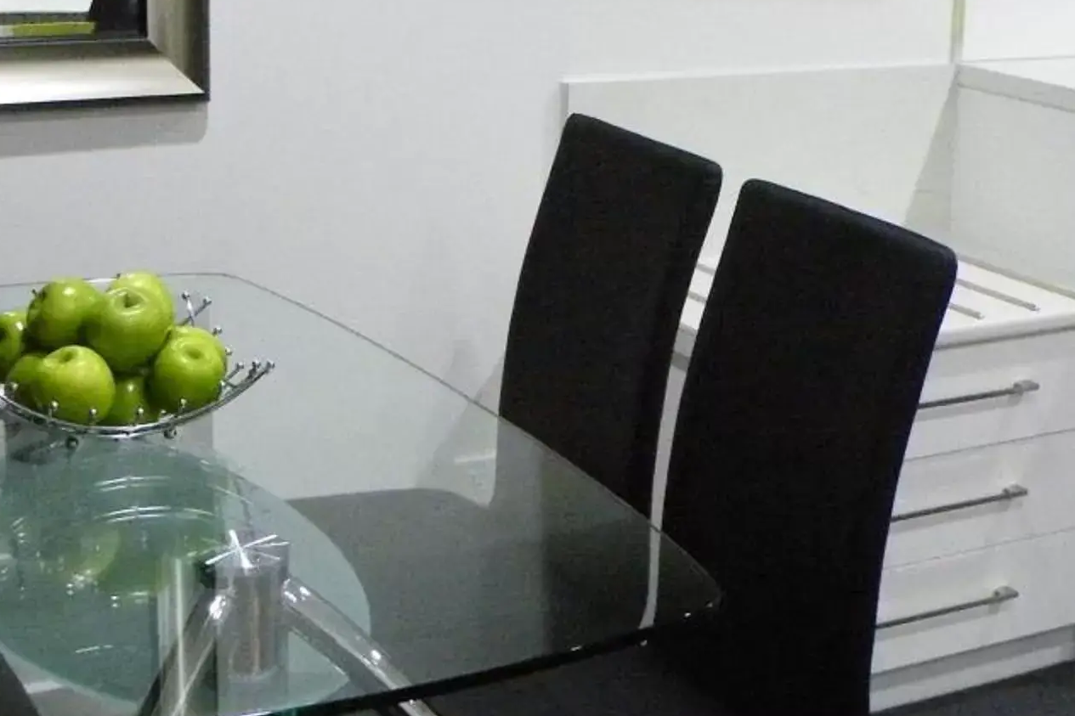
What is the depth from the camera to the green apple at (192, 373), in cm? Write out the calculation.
Opposite edges: (188, 324), (188, 410)
Physical size parallel to the image plane ≈ 8.5 cm
Size in the image = 410 - 324 = 86 px
Focal length ≈ 1960 px
Depth = focal length × physical size / size in the image = 1960 × 8.5 / 86 = 193.7 cm
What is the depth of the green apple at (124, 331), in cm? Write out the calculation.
Opposite edges: (161, 284), (113, 371)
Physical size parallel to the image plane ≈ 9.9 cm
Size in the image = √((161 - 113)² + (371 - 284)²) = 99 px
Depth = focal length × physical size / size in the image = 1960 × 9.9 / 99 = 196.0 cm
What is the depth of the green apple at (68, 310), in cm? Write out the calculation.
Opposite edges: (26, 310), (96, 310)
Physical size parallel to the image plane ≈ 7.0 cm
Size in the image = 96 - 26 = 70 px
Depth = focal length × physical size / size in the image = 1960 × 7.0 / 70 = 196.0 cm
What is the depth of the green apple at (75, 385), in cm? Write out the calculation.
Opposite edges: (23, 390), (115, 390)
Physical size parallel to the image plane ≈ 9.0 cm
Size in the image = 115 - 23 = 92 px
Depth = focal length × physical size / size in the image = 1960 × 9.0 / 92 = 191.7 cm
